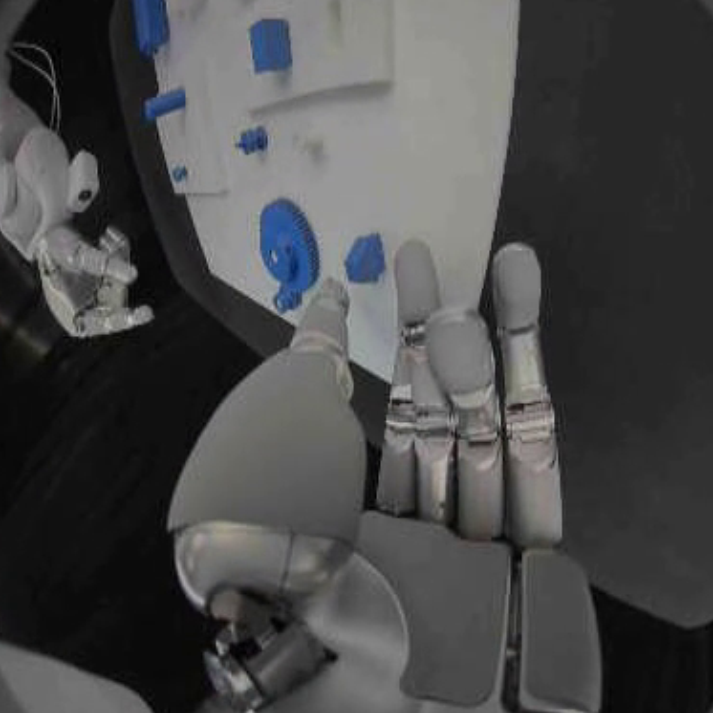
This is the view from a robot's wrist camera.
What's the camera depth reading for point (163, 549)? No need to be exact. 49 centimeters.
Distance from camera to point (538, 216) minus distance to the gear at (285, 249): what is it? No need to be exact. -8 centimeters.
